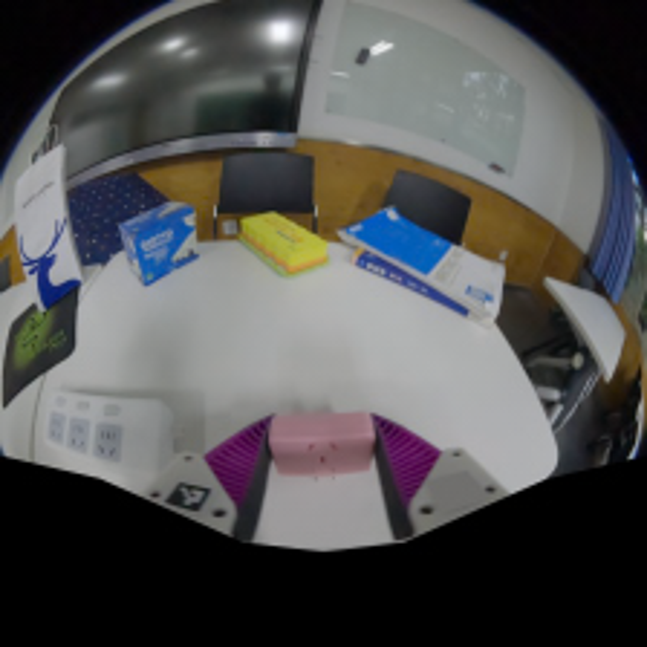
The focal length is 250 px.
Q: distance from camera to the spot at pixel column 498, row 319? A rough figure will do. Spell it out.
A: seventy-one inches
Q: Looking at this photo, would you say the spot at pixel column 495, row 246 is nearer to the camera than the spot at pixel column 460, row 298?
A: no
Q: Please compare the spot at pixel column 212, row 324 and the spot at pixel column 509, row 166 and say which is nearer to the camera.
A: the spot at pixel column 212, row 324
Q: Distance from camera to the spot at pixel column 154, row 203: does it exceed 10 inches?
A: yes
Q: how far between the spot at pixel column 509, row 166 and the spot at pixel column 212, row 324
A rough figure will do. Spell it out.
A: eighty-five inches
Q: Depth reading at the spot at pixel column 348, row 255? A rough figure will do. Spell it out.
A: seventeen inches
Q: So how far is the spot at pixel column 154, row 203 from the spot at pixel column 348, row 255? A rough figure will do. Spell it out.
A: thirty-eight inches
